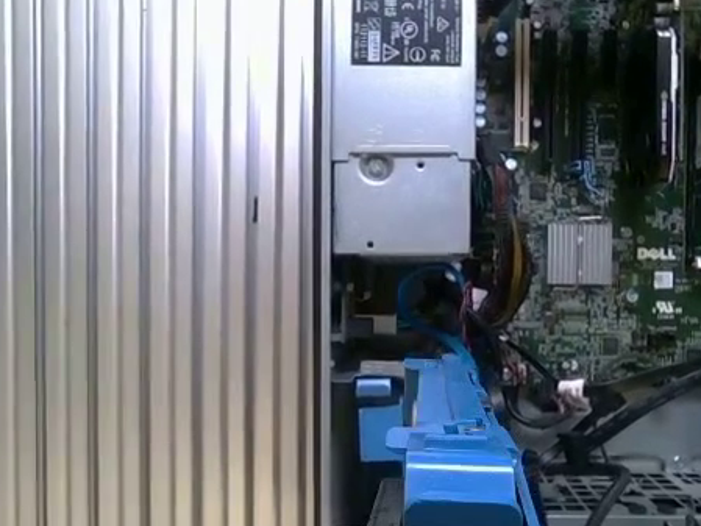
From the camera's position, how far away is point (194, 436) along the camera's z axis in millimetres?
456

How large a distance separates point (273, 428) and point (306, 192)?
0.174 metres

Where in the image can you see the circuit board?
(603, 136)

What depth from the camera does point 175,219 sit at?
466 mm

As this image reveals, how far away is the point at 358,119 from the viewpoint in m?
0.285

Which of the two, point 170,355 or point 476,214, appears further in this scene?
point 170,355

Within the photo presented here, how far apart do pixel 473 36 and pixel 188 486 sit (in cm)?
36.2

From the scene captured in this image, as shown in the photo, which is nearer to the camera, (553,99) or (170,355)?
(553,99)

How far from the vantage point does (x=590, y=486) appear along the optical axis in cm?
38.0

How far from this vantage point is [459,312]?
0.340 m

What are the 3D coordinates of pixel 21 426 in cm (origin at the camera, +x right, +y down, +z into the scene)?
(-24.5, 12.3, 46.8)

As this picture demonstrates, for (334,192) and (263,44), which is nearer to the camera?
(334,192)

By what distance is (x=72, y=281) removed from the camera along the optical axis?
0.468 metres

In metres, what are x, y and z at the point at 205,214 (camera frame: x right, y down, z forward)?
(-0.105, -0.034, 0.465)

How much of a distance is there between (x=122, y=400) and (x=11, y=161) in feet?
0.637

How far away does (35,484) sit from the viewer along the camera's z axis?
0.465 m

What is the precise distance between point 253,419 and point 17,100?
291 mm

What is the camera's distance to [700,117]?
15.42 inches
